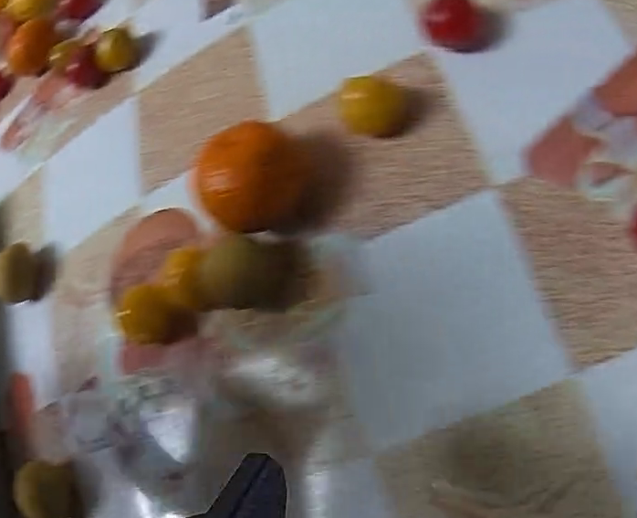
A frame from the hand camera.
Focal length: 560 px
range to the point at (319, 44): 0.219 metres.
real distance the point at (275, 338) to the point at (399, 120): 0.086 metres.
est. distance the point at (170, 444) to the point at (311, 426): 0.059 metres.
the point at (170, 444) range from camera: 0.195 metres.
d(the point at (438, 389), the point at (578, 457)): 0.046 metres.
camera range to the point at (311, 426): 0.174 metres.
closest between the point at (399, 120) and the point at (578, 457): The point at (578, 457).
